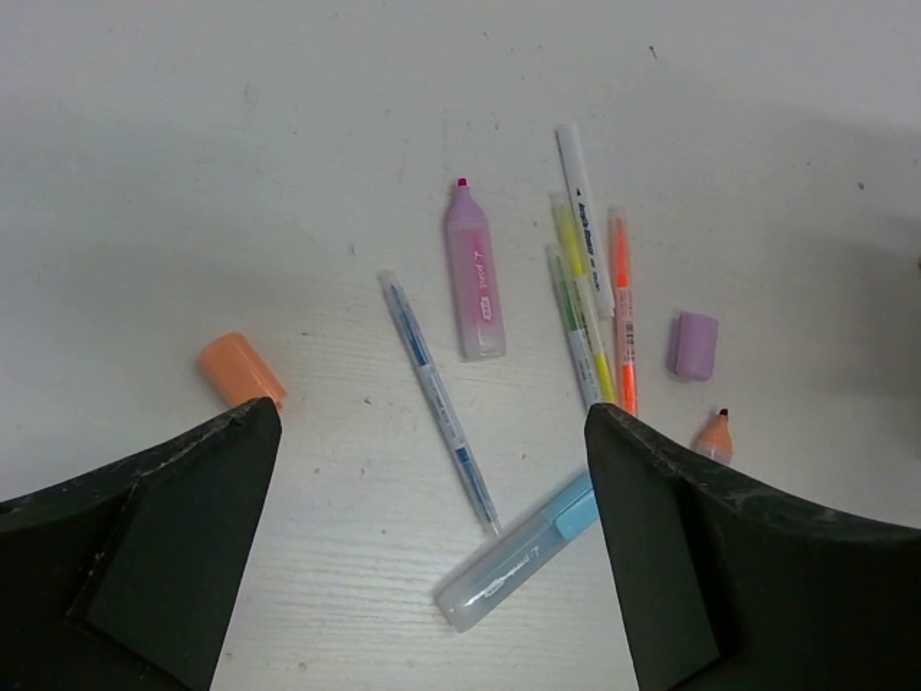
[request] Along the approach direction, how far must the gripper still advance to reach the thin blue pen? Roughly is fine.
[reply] 0.10 metres.
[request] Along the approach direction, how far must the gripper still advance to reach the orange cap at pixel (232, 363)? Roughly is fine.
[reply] 0.08 metres.
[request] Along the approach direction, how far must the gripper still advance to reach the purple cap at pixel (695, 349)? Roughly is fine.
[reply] 0.14 metres.
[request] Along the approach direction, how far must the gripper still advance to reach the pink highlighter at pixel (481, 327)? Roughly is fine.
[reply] 0.12 metres.
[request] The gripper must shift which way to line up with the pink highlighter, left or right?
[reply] Right.
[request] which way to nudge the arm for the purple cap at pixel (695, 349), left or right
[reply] Right.
